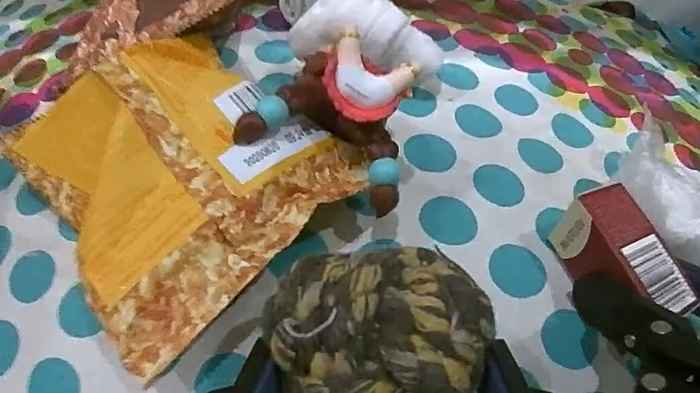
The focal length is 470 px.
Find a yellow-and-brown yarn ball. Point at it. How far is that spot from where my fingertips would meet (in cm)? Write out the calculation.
Where the fingertips would meet: at (378, 344), depth ≈ 13.1 cm
Yellow-and-brown yarn ball: at (377, 337), depth ≈ 10.0 cm
Forward = object depth − fingertip depth = 10.0 − 13.1 = -3.1 cm
Right of the fingertips ≈ 0.0 cm
Down from the fingertips ≈ -1.0 cm
Distance = √(forward² + right² + down²) = √((-3.1)² + 0.0² + (-1.0)²) = 3.3 cm
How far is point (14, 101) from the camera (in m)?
0.211
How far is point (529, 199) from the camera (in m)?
0.206
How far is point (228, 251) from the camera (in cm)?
14.4
